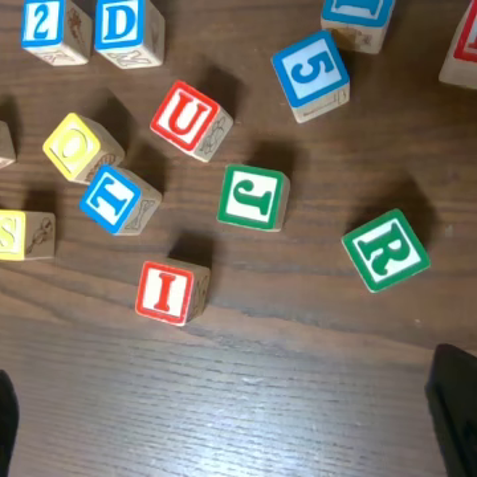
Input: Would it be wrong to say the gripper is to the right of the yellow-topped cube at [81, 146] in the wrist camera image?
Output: no
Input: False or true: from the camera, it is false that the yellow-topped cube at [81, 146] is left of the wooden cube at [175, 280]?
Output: false
